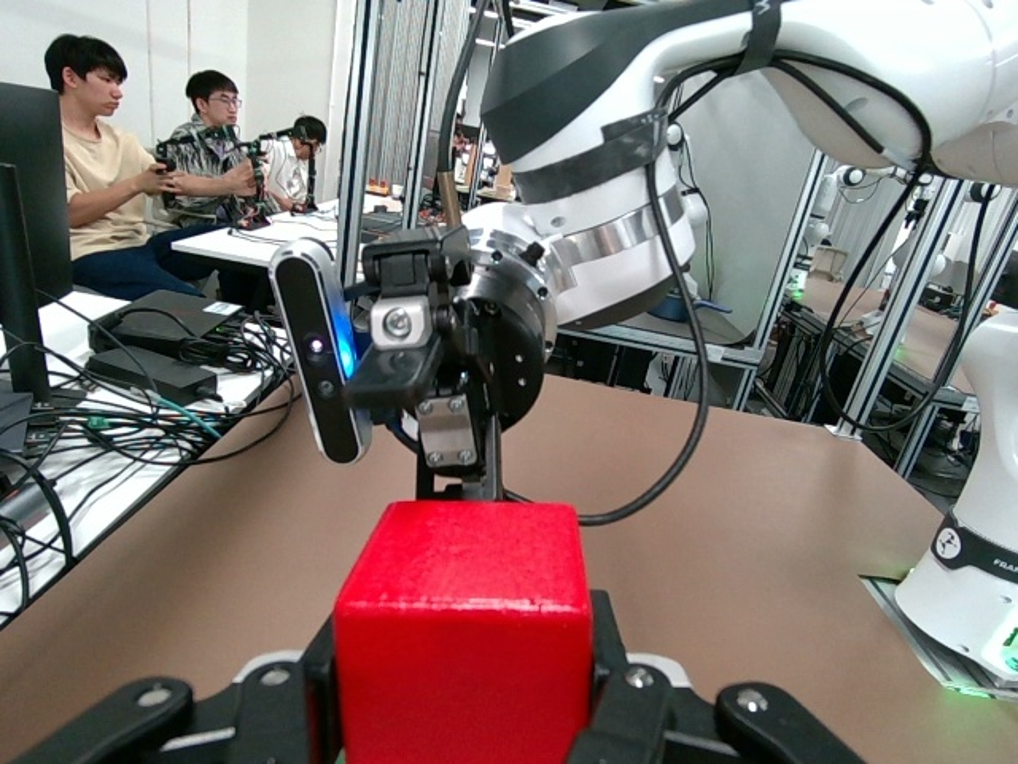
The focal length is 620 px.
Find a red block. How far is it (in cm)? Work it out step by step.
Position in the image: (465, 621)
Opposite edges: (336, 632), (590, 632)
Size in the image = 590 - 336 = 254 px
Actual size: about 5.3 cm
Distance from the camera = focal length * actual size / size in the image = 620 * 5.3 / 254 = 12.9 cm
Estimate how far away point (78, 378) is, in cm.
94.1
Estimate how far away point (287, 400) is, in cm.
106.2
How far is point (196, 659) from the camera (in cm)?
54.5
